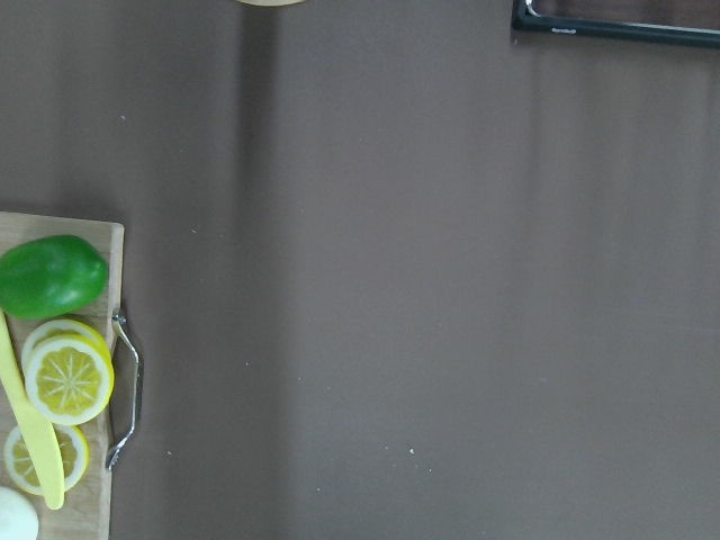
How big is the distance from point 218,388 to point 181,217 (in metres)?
0.126

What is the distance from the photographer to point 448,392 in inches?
14.84

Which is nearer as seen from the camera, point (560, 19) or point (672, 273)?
point (560, 19)

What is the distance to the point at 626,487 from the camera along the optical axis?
1.256ft

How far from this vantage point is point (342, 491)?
38.4 centimetres

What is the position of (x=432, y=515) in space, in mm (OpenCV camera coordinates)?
(53, 184, 386)

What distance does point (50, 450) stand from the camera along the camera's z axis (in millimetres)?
356

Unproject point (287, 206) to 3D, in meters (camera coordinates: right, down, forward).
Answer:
(-0.052, -0.044, 0.365)

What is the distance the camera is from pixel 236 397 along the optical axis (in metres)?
0.378

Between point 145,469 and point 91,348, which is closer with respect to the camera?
point 91,348

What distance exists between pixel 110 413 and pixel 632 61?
44.4 centimetres

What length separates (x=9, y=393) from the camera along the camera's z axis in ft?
1.154

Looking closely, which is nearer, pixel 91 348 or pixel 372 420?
pixel 91 348

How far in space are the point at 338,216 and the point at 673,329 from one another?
0.253 m

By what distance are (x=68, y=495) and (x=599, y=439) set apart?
384mm

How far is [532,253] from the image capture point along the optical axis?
0.367 m

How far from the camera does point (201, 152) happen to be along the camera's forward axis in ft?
1.187

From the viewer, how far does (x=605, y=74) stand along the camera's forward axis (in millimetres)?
356

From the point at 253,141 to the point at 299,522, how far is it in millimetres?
280

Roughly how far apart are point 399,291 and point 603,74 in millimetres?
204

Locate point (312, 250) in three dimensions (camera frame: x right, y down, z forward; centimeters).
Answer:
(-3.5, -1.3, 36.8)
